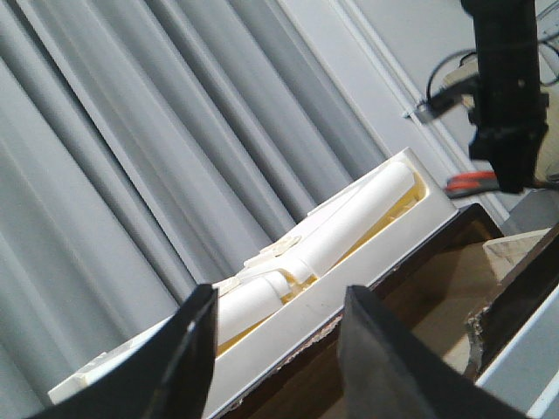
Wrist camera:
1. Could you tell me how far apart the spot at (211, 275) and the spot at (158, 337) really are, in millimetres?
762 millimetres
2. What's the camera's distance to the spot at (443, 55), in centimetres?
128.8 centimetres
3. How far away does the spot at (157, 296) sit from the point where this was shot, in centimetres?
77.1 centimetres
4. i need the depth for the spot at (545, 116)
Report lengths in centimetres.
43.6 centimetres
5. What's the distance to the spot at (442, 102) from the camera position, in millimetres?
491 millimetres
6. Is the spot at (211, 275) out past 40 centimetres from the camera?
yep
